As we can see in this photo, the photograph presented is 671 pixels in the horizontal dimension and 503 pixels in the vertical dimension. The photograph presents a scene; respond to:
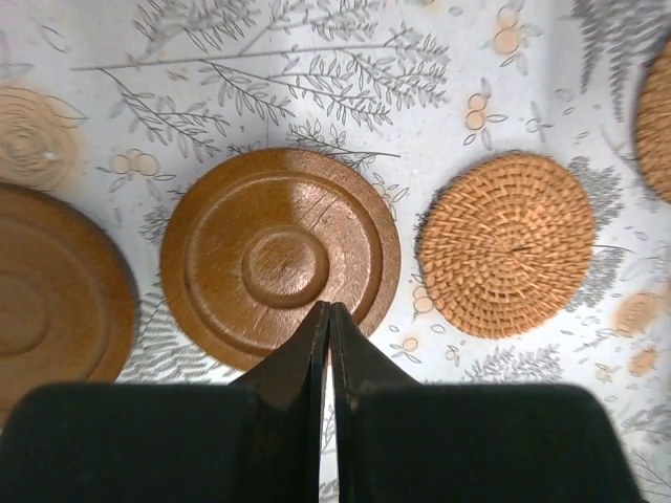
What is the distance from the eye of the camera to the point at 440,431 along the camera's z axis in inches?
1.23

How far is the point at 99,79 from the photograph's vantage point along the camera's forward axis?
159 mm

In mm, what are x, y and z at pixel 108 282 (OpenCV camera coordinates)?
(-97, 11, 171)

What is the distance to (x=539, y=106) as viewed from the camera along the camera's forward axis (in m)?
0.196

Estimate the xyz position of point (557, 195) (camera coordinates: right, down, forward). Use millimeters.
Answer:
(112, -31, 206)

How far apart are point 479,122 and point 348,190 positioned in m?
0.073

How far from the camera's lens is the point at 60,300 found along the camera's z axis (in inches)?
6.78

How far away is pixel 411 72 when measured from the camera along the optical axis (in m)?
0.180

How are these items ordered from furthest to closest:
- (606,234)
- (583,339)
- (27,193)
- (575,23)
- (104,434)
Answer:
(583,339), (606,234), (575,23), (27,193), (104,434)

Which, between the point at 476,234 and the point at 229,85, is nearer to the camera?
the point at 229,85

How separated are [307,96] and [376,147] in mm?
38

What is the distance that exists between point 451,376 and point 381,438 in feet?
0.725

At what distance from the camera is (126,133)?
166 millimetres

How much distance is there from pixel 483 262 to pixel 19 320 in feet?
0.712

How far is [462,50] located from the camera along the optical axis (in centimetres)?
18.2

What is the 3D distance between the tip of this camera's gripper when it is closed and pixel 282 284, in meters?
0.049

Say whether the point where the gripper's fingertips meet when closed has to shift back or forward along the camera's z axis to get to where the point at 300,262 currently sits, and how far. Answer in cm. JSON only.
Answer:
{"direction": "forward", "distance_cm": 4.2}

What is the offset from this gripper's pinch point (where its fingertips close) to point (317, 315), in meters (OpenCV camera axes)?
(-0.003, -0.001, -0.025)

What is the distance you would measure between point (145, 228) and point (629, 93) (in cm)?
24.4

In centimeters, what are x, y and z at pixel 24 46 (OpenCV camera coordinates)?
(-11.7, -7.9, 15.1)

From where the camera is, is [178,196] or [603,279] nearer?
[178,196]

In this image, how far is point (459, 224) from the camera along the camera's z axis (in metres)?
0.201

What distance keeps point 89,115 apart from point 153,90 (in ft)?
0.089

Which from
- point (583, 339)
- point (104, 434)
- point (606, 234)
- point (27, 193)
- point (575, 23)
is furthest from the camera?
point (583, 339)

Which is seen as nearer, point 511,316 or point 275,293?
point 275,293

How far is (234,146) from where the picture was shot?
6.92 inches

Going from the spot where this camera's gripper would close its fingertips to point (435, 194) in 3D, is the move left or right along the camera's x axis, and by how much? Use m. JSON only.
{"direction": "right", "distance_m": 0.052}
